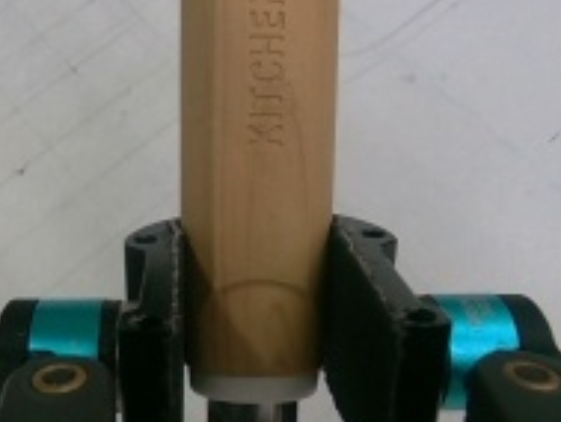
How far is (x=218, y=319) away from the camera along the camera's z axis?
9.5 cm

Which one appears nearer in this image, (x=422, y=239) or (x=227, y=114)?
(x=227, y=114)

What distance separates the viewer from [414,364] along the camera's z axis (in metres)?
0.075

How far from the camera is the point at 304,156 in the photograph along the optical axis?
0.316 feet

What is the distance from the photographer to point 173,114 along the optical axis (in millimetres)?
207

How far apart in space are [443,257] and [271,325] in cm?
10.8

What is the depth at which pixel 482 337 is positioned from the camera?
0.265 ft

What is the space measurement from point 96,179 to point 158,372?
0.135 meters

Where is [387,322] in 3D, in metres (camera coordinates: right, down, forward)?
(0.012, 0.013, 0.077)

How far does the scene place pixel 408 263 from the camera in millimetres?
191

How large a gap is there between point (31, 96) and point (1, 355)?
0.153 m

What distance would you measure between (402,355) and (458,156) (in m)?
0.141

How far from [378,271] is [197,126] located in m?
0.033

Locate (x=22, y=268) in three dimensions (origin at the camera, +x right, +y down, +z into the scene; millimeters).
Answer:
(-77, 17, 183)

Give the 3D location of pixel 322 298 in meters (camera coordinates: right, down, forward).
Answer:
(0.006, 0.014, 0.100)

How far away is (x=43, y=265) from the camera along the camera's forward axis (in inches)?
7.23

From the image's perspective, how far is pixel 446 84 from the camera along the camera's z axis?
21.6cm

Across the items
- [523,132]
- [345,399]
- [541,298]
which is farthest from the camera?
[523,132]

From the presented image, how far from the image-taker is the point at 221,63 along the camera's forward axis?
93mm

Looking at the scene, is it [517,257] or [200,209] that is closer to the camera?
[200,209]

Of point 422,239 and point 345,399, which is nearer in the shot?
point 345,399

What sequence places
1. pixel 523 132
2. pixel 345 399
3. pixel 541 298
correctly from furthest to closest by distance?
pixel 523 132 → pixel 541 298 → pixel 345 399

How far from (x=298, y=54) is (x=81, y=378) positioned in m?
0.055
